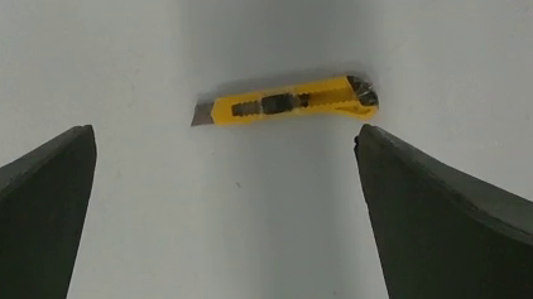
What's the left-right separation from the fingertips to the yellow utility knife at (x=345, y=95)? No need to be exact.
Probably 9 cm right.
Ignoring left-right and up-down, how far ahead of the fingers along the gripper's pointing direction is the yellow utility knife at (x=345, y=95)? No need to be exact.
14 cm more.
